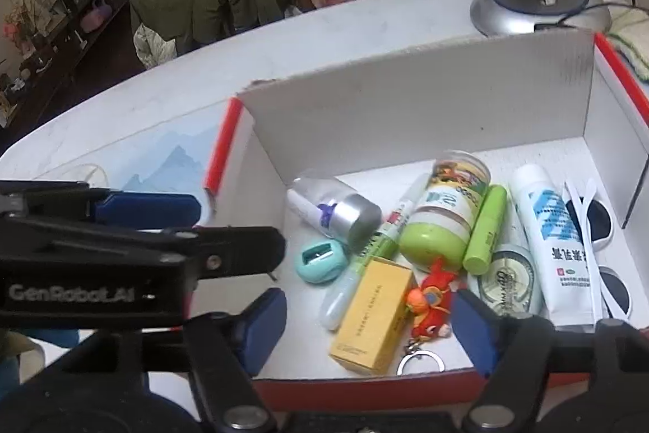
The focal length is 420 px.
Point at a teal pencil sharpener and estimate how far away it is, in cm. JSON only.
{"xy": [319, 261], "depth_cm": 30.1}
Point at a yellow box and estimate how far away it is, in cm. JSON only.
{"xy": [374, 313], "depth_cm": 25.1}
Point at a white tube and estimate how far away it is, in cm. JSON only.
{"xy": [554, 243], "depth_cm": 24.6}
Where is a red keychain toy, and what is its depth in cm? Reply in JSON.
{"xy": [430, 305], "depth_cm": 25.5}
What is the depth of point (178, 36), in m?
1.214
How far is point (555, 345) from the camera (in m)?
0.082
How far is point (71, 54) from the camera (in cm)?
270.1
